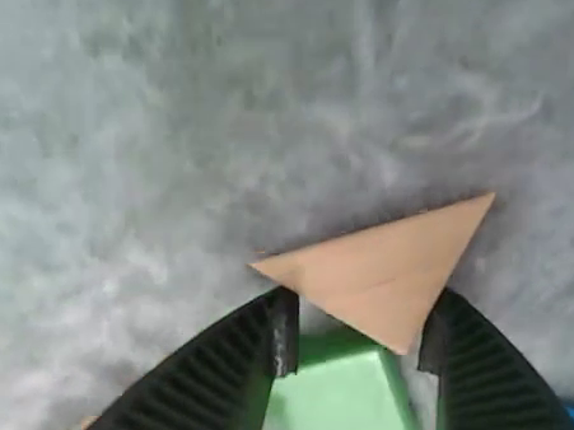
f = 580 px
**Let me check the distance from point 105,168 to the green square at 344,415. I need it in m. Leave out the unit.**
0.074

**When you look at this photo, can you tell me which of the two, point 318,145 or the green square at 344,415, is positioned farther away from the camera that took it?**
green square at 344,415

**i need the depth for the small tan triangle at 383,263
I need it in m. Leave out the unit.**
0.109

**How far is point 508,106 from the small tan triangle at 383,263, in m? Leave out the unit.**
0.036

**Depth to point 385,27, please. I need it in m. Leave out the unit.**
0.096

